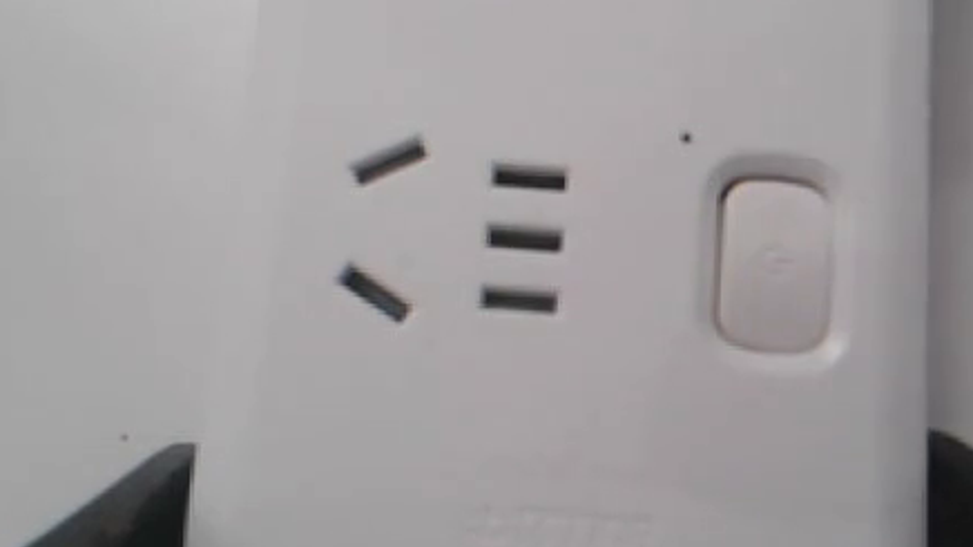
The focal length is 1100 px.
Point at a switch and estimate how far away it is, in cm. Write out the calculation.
Location: (773, 286)
Opposite edges: (774, 181), (774, 351)
Span in pixels = 351 - 181 = 170 px
Physical span ≈ 1.7 cm
Distance from the camera = focal length × physical span / span in pixels = 1100 × 1.7 / 170 = 11.0 cm
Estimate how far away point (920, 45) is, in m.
0.12
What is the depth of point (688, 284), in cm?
10.8
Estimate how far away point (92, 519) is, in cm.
10.0
